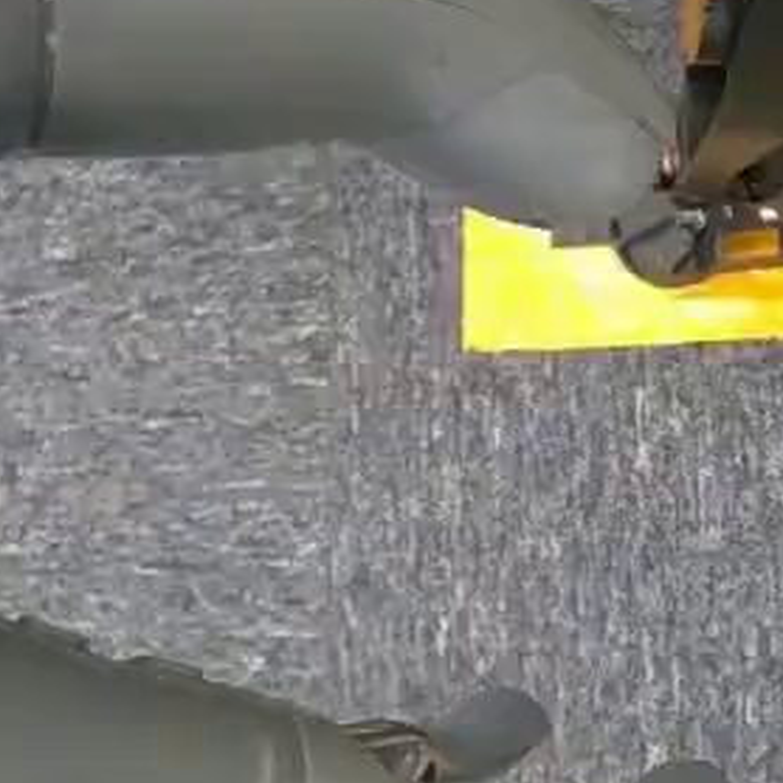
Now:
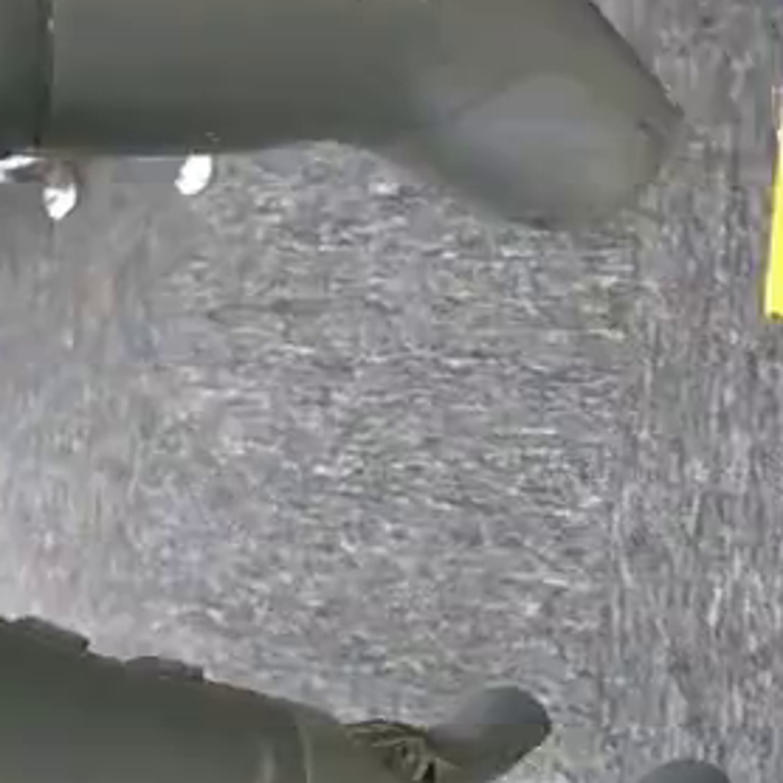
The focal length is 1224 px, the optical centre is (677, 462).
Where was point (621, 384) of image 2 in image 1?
[328, 430]
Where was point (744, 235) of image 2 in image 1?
[437, 276]
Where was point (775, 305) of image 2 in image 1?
[473, 341]
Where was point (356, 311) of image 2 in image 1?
[37, 381]
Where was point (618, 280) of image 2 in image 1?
[316, 329]
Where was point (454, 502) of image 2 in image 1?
[164, 566]
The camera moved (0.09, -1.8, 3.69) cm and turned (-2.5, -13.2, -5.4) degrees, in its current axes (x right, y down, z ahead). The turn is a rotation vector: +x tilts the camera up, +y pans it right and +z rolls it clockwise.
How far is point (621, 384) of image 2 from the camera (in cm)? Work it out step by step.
In image 1: (328, 430)
Lens distortion: small
Corrected for the turn = (328, 430) rotated by (2.5, 13.2, 5.4) degrees = (625, 360)
Parallax in y = 360 - 384 = -24 px
Pixels from centre = 360 - 462 = -102 px
Depth = (focal length × move down - pixels from centre × move ahead) / parallax = (1224 × (-1.8) - (-102) × 3.69) / (-24) = (-2203.2 - (-376.38)) / (-24) = -1826.82 / (-24) = 76.1 cm
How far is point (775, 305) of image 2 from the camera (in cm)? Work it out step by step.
In image 1: (473, 341)
Lens distortion: small
Corrected for the turn = (473, 341) rotated by (2.5, 13.2, 5.4) degrees = (771, 283)
Parallax in y = 283 - 305 = -22 px
Pixels from centre = 283 - 462 = -179 px
Depth = (focal length × move down - pixels from centre × move ahead) / parallax = (1224 × (-1.8) - (-179) × 3.69) / (-22) = (-2203.2 - (-660.51)) / (-22) = -1542.69 / (-22) = 70.1 cm
